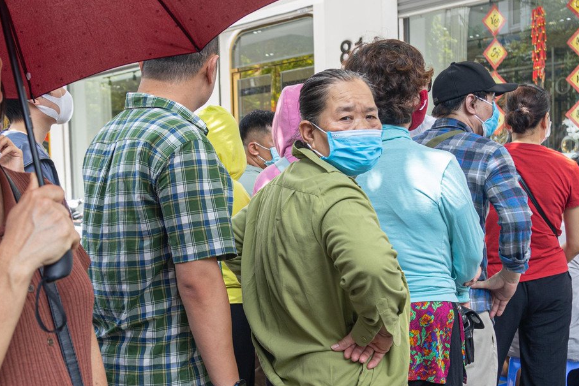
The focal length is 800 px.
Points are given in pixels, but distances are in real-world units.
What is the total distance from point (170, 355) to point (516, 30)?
30.9ft

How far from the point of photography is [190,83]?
96.8 inches

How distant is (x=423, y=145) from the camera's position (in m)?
3.27

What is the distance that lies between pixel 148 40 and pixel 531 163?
2675 mm

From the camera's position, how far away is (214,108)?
14.4ft

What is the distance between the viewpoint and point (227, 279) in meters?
3.82

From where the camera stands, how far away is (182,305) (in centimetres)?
229

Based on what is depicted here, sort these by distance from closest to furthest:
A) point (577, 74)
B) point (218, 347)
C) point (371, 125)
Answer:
point (218, 347)
point (371, 125)
point (577, 74)

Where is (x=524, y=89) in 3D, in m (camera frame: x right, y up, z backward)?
(1.25, 0.55, -4.40)

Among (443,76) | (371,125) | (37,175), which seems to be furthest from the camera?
(443,76)

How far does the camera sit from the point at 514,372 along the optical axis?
5010mm

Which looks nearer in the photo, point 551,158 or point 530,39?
point 551,158

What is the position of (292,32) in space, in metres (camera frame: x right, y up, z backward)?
(0.03, 2.53, -12.96)

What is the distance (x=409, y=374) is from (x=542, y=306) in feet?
4.89

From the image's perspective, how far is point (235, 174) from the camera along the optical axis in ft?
14.7

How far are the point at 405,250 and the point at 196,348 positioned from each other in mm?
1010

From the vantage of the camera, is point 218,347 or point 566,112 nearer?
point 218,347

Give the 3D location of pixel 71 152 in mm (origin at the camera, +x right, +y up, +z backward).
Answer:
(-4643, 863, -16925)

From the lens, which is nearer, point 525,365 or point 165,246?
point 165,246

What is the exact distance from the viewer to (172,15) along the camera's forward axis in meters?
2.11

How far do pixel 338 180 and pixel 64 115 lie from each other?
5.41 ft

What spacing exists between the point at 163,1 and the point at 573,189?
9.47 ft

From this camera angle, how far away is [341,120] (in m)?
2.68
